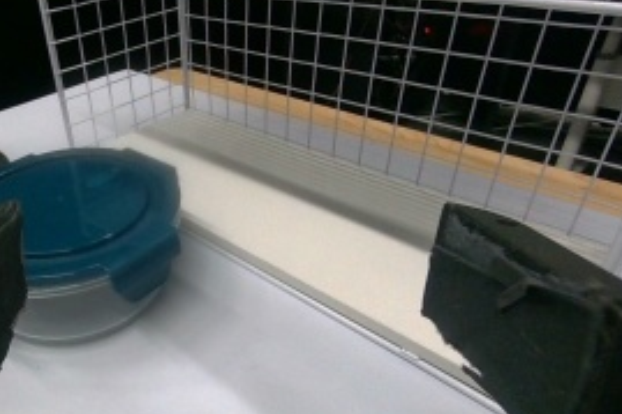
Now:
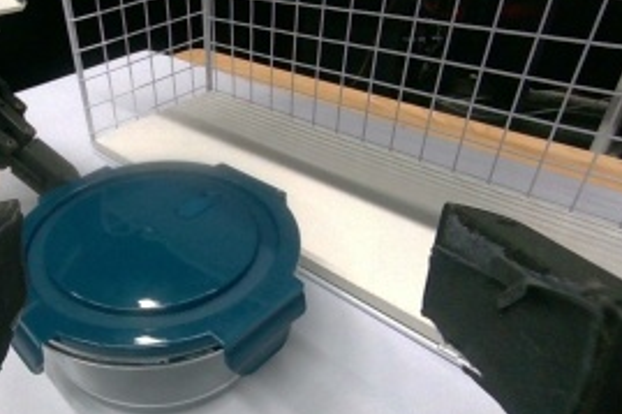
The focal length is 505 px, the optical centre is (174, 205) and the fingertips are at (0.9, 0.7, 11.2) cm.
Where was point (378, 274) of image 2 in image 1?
[346, 283]
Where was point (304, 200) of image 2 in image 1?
[277, 212]
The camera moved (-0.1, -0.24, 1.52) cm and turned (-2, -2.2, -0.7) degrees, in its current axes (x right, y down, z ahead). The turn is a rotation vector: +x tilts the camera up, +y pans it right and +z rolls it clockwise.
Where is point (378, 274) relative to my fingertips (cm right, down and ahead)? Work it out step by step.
Match in image 1: (346, 283)
Lens distortion: small
Without the rotation = (346, 283) rotated by (2, 2.2, 0.7) degrees = (366, 268)
Shift in x = 366 − 378 = -12 px
Pixels from centre = 366 − 174 = 192 px
Depth = (focal length × move right − pixels from centre × move ahead) / shift = (505 × (-0.1) − 192 × 1.52) / (-12) = (-50.5 − 291.84) / (-12) = -342.34 / (-12) = 28.5 cm
Right of the camera = (x − centre x) × depth / focal length = (378 − 174) × 28.5 / 505 = 11.5 cm
Down from the camera = (y − centre y) × depth / focal length = (274 − 205) × 28.5 / 505 = 3.9 cm
Offset = (right, down, depth) − fingertips = (11.5, 3.9, 28.5) − (0.9, 0.7, 11.2) = (10.6, 3.2, 17.3) cm
Would the fingertips close on that exact spot? no
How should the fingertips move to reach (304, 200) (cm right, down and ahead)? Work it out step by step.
Match in image 1: (277, 212)
Lens distortion: small
Without the rotation = (277, 212) rotated by (2, 2.2, 0.7) degrees = (297, 196)
Shift in x = 297 − 304 = -7 px, too small to triangulate
Depth ≈ 36.2 cm
Right of the camera = (x − centre x) × depth / focal length = (304 − 174) × 36.2 / 505 = 9.3 cm
Down from the camera = (y − centre y) × depth / focal length = (200 − 205) × 36.2 / 505 = -0.4 cm
Offset = (right, down, depth) − fingertips = (9.3, -0.4, 36.2) − (0.9, 0.7, 11.2) = (8.4, -1.1, 25.0) cm
Would the fingertips close on that exact spot? no
